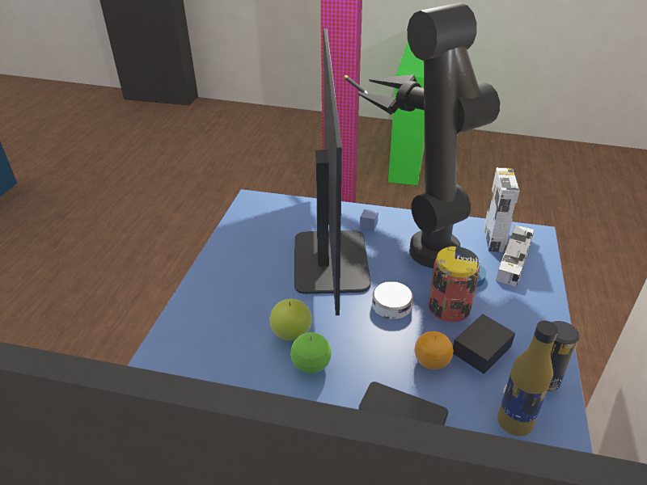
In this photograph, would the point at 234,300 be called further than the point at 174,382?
Yes

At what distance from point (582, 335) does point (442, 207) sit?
1.38 meters

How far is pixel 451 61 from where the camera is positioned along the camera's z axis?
3.451 ft

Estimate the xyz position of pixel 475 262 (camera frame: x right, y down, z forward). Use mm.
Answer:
(295, 39, 1078)

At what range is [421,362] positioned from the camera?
102.3cm

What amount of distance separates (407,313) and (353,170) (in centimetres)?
154.0

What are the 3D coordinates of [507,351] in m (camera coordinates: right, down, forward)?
(0.358, 0.212, 1.078)

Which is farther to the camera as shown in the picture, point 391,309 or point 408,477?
point 391,309

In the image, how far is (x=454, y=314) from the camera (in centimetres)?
112.0

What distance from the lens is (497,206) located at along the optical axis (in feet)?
4.10

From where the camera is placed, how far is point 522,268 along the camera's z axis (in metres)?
1.27

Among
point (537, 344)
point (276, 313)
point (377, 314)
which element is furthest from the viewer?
point (377, 314)

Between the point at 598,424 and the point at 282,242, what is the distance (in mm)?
1108

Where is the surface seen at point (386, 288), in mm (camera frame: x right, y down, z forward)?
(134, 98, 1170)

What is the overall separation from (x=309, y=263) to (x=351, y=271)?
0.329 feet

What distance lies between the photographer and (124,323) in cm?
230.5

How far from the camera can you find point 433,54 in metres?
1.03

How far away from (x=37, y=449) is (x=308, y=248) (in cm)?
94.2

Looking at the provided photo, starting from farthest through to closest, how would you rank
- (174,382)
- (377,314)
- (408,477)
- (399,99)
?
(399,99), (377,314), (174,382), (408,477)

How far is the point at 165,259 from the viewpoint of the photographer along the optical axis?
103.67 inches

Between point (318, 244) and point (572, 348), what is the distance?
55.2 cm

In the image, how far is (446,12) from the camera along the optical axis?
39.96 inches

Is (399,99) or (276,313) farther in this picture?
(399,99)
